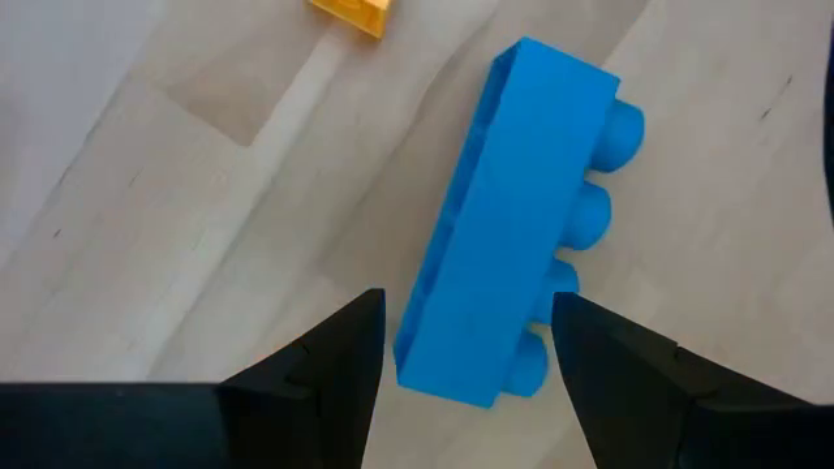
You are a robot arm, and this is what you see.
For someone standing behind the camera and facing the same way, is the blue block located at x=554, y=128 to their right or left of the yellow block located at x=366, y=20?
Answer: right
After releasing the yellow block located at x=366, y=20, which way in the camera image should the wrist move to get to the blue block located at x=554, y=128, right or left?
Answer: right
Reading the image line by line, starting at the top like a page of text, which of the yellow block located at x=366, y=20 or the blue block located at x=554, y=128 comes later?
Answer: the blue block
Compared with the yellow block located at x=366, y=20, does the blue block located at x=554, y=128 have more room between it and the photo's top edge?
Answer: yes
